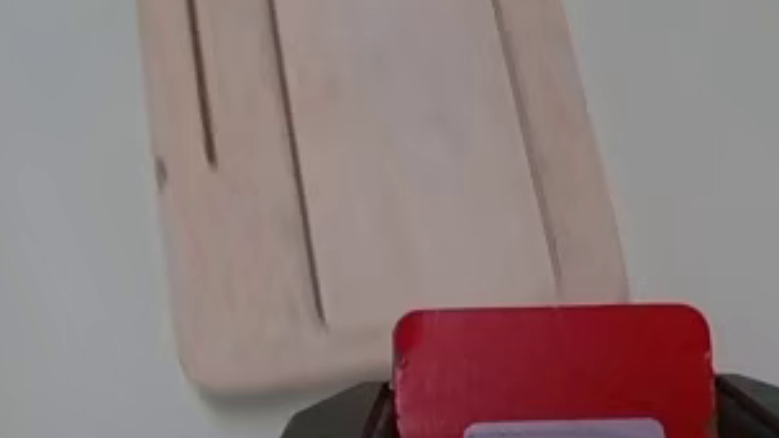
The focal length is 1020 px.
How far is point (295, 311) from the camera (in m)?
0.144
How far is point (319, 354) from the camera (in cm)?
14.2
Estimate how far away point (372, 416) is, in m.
0.093
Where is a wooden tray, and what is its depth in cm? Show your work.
Pixel: (375, 144)
Edges: (144, 52), (556, 1)
Apparent size = √((556 − 144)² + (52 − 1)²) = 415 px
True size ≈ 6.5 cm
Depth = focal length × true size / apparent size = 1020 × 6.5 / 415 = 16.0 cm
